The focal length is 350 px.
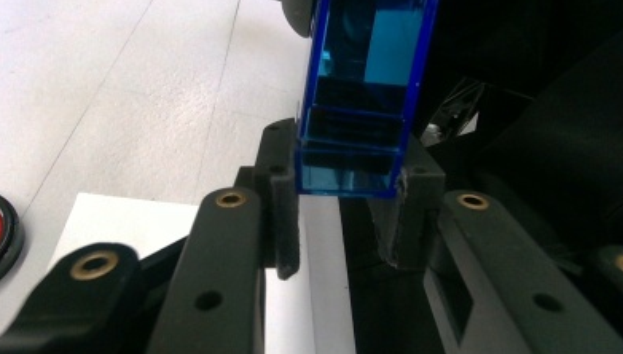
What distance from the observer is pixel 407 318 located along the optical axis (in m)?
0.227

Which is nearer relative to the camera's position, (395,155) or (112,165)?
(395,155)

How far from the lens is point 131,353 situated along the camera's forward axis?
5.7cm

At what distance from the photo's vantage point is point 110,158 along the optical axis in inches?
9.44

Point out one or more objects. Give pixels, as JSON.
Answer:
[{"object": "clear blue casing", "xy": [365, 86]}]

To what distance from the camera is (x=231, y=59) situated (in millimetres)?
358

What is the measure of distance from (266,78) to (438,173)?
0.295 m

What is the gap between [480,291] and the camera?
6.1cm

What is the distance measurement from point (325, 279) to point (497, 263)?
0.584 ft

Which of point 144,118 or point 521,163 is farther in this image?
point 521,163

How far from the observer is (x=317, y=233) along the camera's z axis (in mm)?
251

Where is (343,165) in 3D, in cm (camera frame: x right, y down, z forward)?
(0.9, -0.3, 9.4)

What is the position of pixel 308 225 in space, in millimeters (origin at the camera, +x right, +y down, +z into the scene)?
(-2, 36, 253)

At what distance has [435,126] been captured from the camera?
3.380 ft

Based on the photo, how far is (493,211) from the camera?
7.6cm

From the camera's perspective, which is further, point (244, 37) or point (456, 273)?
point (244, 37)

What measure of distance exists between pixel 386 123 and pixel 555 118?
0.831 ft

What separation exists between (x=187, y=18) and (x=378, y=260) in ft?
1.082
